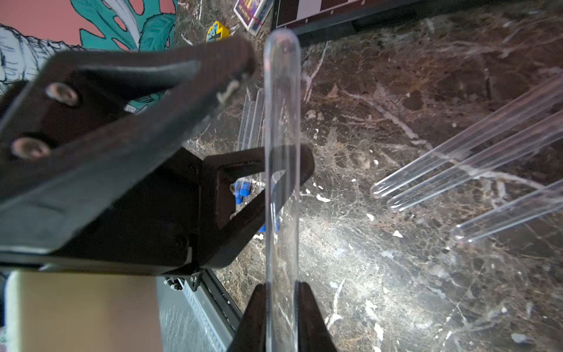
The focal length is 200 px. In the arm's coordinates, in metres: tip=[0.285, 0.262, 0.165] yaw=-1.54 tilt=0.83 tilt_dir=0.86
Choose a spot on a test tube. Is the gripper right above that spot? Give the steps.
Test tube: at (446, 152)
Where the gripper would land: (368, 239)
Error right in the image ≈ 0.067 m
Error up in the image ≈ 0.080 m
Image right, in the arm's axes = (cos(yaw), sin(yaw)) = (cos(-1.54), sin(-1.54)) = (0.031, -1.000)
Image up, in the arm's axes = (-sin(yaw), cos(yaw)) = (1.000, 0.031)
Move = error right × image right + error up × image up = 0.067 × (0.031, -1.000) + 0.080 × (1.000, 0.031) = (0.082, -0.065) m
New position = tip + move = (0.285, 0.262) + (0.082, -0.065) = (0.367, 0.197) m
Length of the move = √(0.082² + (-0.065)²) = 0.105 m
Lined up (within 0.02 m)? 0.105 ≥ 0.02, so no
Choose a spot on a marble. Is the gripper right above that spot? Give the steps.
Marble: at (399, 86)
Where the gripper would land: (368, 239)
Error right in the image ≈ 0.033 m
Error up in the image ≈ 0.145 m
Image right, in the arm's axes = (cos(yaw), sin(yaw)) = (cos(-1.54), sin(-1.54)) = (0.031, -1.000)
Image up, in the arm's axes = (-sin(yaw), cos(yaw)) = (1.000, 0.031)
Move = error right × image right + error up × image up = 0.033 × (0.031, -1.000) + 0.145 × (1.000, 0.031) = (0.146, -0.029) m
New position = tip + move = (0.285, 0.262) + (0.146, -0.029) = (0.431, 0.233) m
Length of the move = √(0.146² + (-0.029)²) = 0.149 m
Lined up (within 0.02 m)? 0.149 ≥ 0.02, so no
